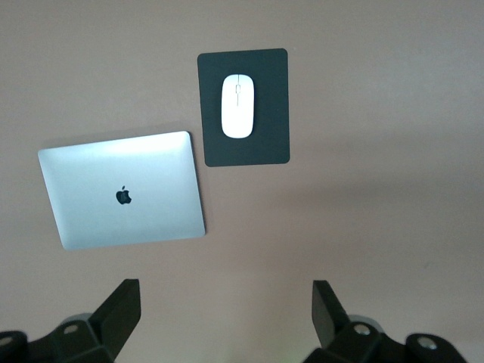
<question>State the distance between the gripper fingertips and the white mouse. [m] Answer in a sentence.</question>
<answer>I estimate 0.423 m.</answer>
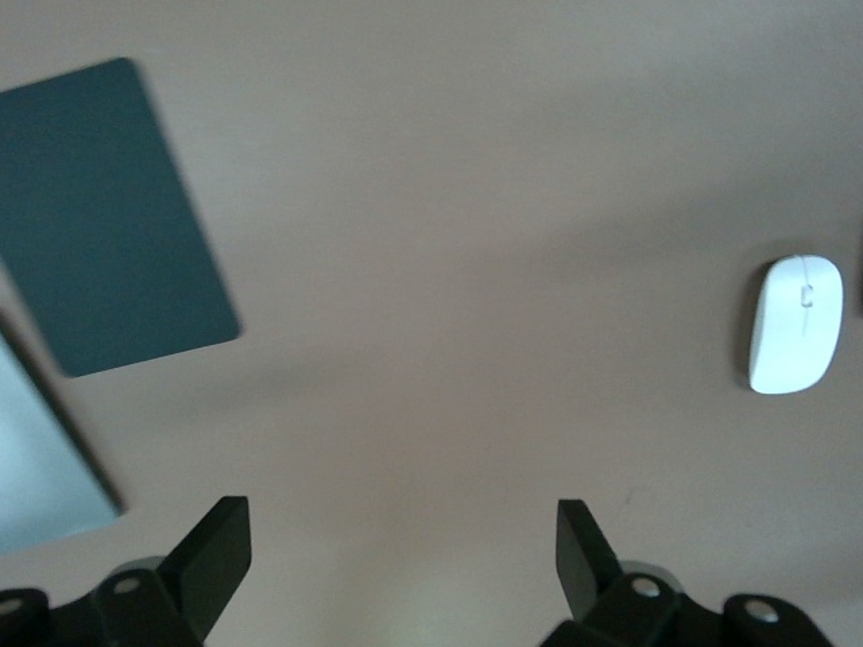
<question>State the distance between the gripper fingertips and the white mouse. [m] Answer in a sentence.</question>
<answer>I estimate 0.362 m.</answer>
